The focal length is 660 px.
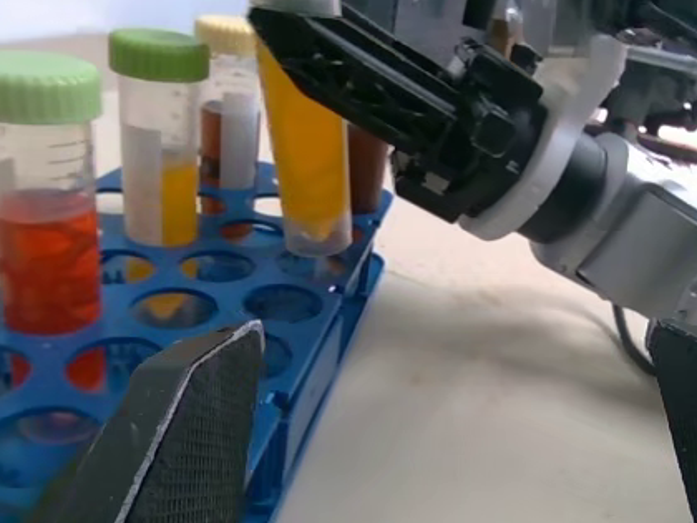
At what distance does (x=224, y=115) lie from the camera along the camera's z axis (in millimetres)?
302

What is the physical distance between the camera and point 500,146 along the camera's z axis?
223 mm

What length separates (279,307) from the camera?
0.239 metres

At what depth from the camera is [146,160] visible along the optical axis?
244mm

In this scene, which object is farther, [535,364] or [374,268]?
[374,268]

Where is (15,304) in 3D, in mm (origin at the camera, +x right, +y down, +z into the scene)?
(-95, 12, 193)

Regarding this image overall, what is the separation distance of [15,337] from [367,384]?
13.1 centimetres

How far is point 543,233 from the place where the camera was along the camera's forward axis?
0.841 feet

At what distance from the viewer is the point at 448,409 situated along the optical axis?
10.25 inches

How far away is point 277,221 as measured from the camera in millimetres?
294

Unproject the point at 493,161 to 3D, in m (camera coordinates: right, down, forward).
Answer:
(0.051, -0.035, 0.228)

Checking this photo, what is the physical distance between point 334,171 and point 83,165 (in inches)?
3.39

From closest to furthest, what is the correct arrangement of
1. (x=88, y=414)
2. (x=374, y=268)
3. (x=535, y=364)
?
(x=88, y=414), (x=535, y=364), (x=374, y=268)

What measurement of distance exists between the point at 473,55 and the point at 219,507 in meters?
0.192

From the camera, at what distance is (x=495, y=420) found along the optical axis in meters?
0.256

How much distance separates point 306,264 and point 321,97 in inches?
2.66

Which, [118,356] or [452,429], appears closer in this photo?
[118,356]

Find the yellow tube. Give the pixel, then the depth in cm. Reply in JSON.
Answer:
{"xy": [302, 135], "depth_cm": 22.9}
